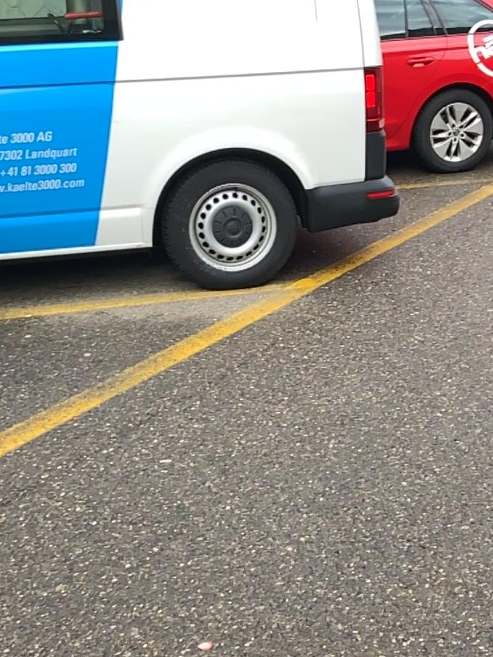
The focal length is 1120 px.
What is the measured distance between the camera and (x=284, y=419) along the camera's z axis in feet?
13.0

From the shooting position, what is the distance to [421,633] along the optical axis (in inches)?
104

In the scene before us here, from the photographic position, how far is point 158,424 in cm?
396

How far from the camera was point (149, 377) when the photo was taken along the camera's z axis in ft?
14.5

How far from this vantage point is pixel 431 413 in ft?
12.9

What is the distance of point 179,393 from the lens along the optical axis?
4.25m

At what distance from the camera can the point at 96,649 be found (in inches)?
105

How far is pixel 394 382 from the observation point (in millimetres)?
4245

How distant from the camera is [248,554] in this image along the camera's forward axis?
3.05 meters
